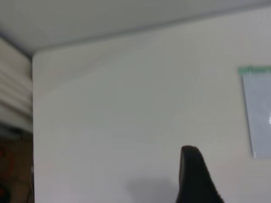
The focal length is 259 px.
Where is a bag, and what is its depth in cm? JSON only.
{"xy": [258, 110], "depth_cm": 64.7}
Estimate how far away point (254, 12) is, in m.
0.731
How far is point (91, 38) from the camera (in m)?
0.774
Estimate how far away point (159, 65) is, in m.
0.719
